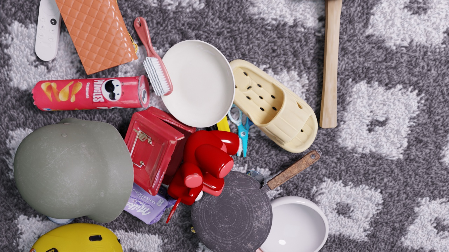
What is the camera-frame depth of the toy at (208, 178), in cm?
69.3
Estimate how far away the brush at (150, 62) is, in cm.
66.9
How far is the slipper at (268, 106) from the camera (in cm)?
68.1
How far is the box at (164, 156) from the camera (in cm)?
72.9
